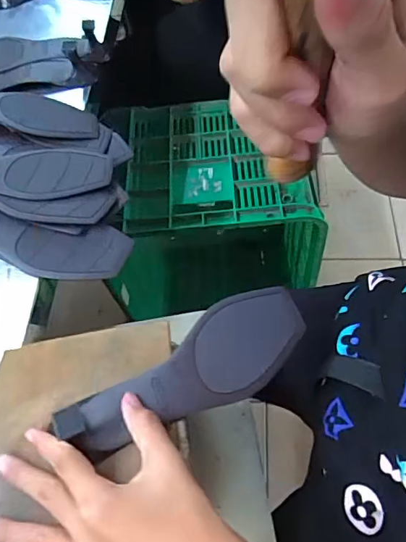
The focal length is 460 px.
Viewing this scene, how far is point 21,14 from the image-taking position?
736 millimetres

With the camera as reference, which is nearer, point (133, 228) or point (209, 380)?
point (209, 380)

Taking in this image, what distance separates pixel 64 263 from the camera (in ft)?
1.616

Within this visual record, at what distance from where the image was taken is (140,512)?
0.320m

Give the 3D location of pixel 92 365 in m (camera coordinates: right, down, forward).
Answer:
(-0.092, 0.077, 0.405)

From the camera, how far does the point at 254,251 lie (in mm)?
1272

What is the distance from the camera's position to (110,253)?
500 millimetres

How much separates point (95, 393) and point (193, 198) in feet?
1.517

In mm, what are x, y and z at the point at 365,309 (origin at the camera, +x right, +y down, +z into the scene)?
(167, 37, 471)

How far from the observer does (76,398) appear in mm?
398

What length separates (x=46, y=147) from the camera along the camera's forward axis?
54.1 centimetres

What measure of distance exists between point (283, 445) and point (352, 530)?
811mm

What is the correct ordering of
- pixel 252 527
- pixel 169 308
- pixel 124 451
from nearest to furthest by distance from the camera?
pixel 124 451
pixel 252 527
pixel 169 308

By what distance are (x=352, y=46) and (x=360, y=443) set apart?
359 millimetres

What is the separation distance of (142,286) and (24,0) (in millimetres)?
724

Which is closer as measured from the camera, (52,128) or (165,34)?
(52,128)

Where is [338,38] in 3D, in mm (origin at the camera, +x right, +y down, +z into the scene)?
(44, -75, 139)

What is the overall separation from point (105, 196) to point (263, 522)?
1.233ft

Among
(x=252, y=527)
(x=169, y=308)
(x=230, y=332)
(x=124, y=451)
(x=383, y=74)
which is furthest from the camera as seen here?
(x=169, y=308)

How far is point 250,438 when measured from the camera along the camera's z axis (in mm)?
524

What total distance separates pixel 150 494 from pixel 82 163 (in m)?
0.361

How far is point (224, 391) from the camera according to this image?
1.303 feet

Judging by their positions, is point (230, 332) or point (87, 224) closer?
point (230, 332)
